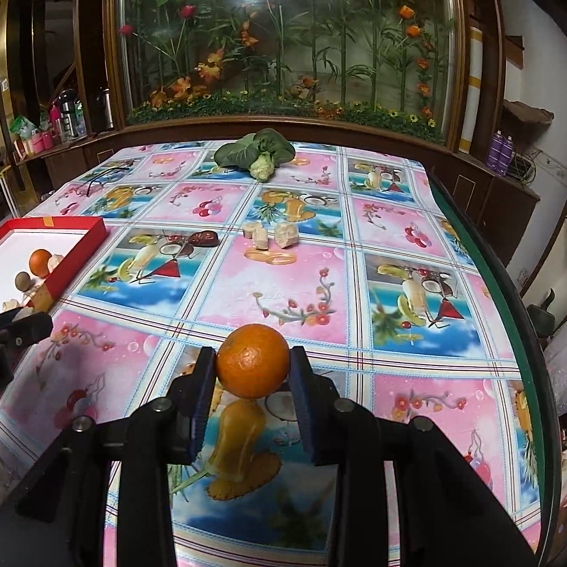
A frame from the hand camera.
Input: How much jaw opening does the orange near [252, 365] require?
Output: I'd say 3.0 cm.
Input: If I'm looking through this camera, how far away is the leafy green vegetable near [261, 150]?
Output: The leafy green vegetable near [261, 150] sits about 40.9 cm away.
Input: Please tell me the depth of the orange near [252, 365] as seen from the camera.
Output: The depth is 10.2 cm.
